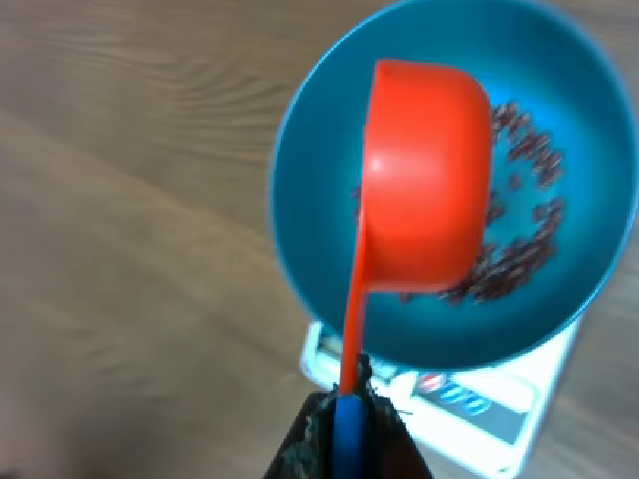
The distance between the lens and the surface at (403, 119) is 10.6 cm.
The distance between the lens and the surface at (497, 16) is 20.1 cm.
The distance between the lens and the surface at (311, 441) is 7.0 cm.
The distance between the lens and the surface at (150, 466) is 42.7 cm.
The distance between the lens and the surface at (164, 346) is 42.9 cm.
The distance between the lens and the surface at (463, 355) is 20.3 cm.
